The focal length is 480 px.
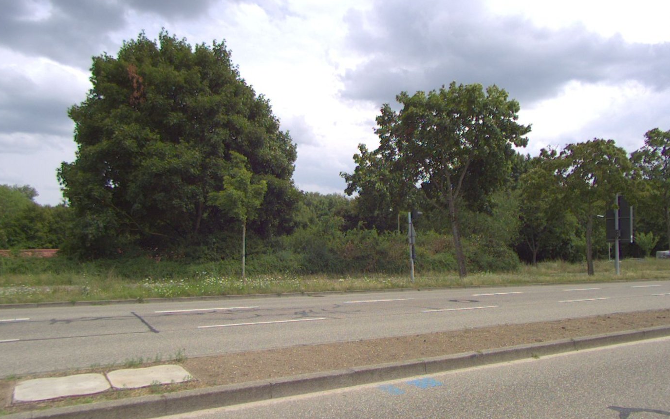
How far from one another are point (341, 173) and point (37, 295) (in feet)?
52.1

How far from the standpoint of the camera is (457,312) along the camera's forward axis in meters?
11.3

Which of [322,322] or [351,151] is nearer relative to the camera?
[322,322]

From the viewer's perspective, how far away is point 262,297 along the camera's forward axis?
1568 cm

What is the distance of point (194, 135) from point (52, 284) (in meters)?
10.00

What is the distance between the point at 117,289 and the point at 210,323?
8244 mm

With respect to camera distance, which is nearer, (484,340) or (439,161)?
(484,340)

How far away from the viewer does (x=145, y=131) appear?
2317 cm

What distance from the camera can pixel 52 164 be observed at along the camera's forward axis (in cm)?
2348

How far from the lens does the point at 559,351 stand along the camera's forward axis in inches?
270

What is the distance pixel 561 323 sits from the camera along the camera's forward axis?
324 inches

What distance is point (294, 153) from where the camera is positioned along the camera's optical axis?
2816 cm

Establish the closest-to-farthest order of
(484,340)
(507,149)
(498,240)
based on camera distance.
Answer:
(484,340)
(507,149)
(498,240)

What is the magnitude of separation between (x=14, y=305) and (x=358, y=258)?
63.6ft

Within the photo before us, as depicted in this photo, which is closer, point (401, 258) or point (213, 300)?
point (213, 300)

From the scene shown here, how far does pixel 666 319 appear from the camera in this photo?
9.05 meters

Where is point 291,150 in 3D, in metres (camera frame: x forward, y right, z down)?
(28.10, -2.53, -3.29)

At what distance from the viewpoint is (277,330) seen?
831cm

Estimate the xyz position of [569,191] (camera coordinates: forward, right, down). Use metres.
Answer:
(31.96, 15.08, -1.09)

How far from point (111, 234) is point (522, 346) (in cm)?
2084

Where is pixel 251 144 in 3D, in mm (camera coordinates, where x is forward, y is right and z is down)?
(25490, -4465, -3279)

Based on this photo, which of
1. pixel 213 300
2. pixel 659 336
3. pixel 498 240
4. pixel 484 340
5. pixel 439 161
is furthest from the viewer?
pixel 498 240

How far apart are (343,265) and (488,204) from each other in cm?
904
